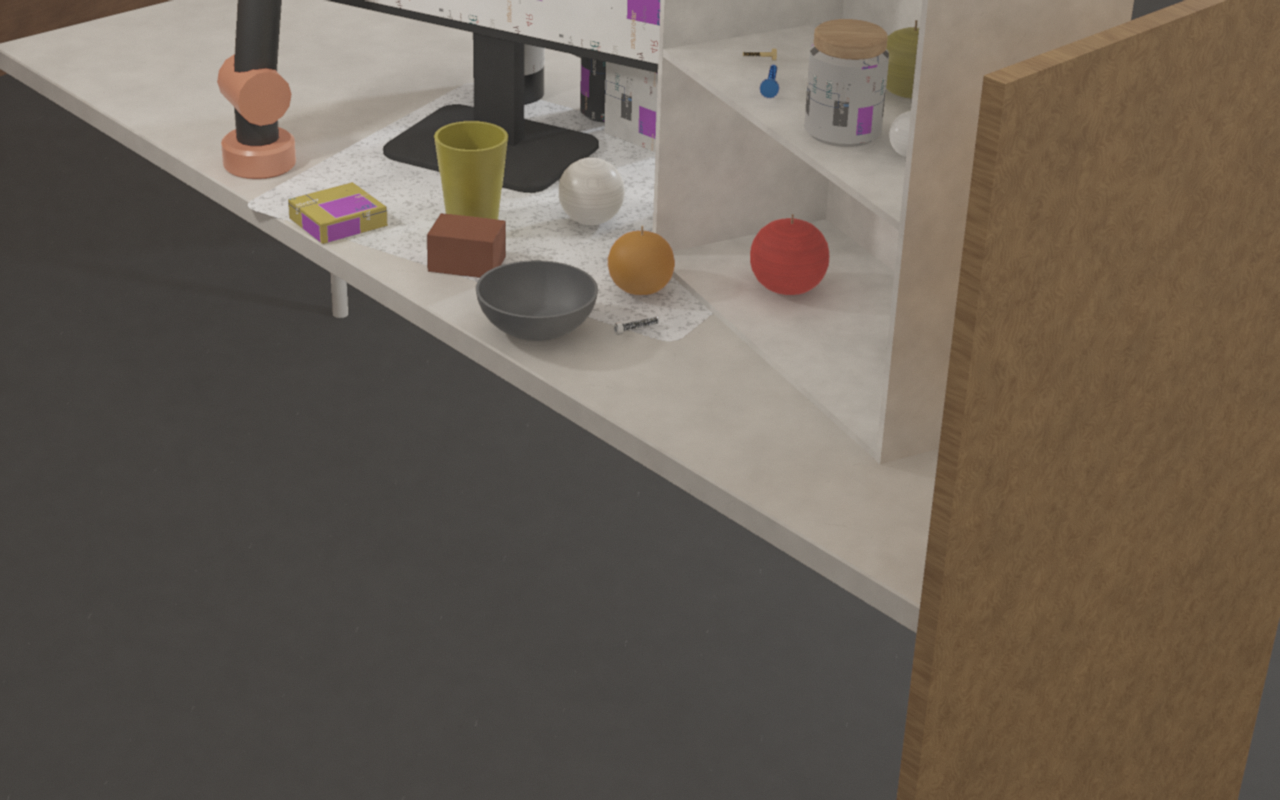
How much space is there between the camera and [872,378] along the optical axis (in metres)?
2.05

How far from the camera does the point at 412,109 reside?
8.549 feet

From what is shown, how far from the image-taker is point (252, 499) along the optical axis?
11.027ft

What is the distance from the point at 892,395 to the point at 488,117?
0.79 metres

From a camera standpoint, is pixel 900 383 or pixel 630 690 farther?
pixel 630 690

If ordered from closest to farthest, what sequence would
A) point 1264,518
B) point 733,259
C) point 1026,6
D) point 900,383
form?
point 1026,6 < point 900,383 < point 1264,518 < point 733,259

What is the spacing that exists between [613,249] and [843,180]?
1.193 feet

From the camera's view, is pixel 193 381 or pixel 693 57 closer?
pixel 693 57

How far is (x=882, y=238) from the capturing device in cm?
225.7

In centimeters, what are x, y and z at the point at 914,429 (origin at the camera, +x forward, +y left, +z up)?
(193.4, -25.2, -2.7)

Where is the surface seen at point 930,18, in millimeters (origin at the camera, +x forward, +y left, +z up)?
(1715, -237, 311)

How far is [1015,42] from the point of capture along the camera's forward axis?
176.9 centimetres

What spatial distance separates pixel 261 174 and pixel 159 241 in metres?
1.79

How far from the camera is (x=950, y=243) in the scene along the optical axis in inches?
72.61

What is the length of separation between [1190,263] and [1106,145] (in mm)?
214

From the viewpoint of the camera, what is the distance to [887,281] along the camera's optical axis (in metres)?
2.23

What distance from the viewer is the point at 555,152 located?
2.48 meters
